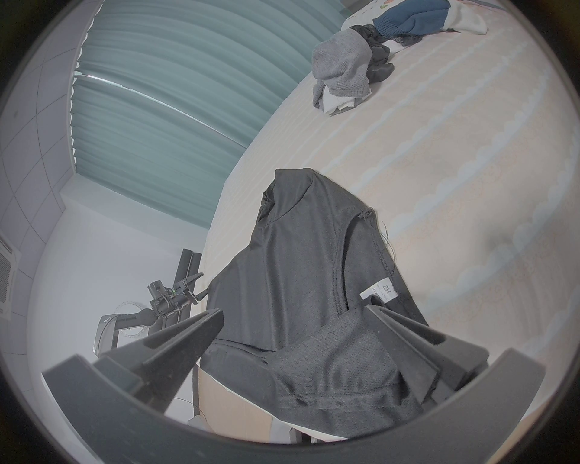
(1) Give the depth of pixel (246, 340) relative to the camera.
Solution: Its depth is about 25.6 cm.
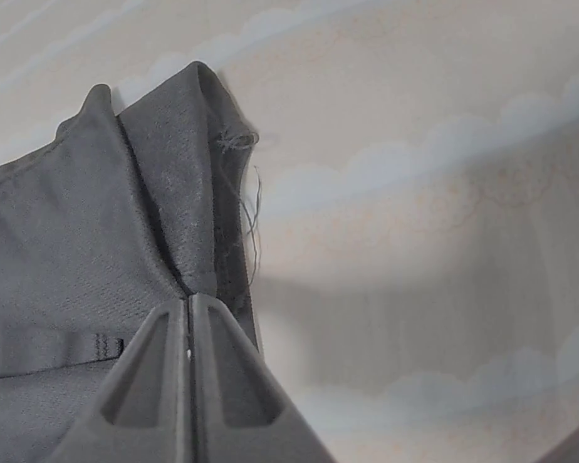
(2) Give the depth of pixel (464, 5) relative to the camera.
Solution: Its depth is about 11.3 cm.
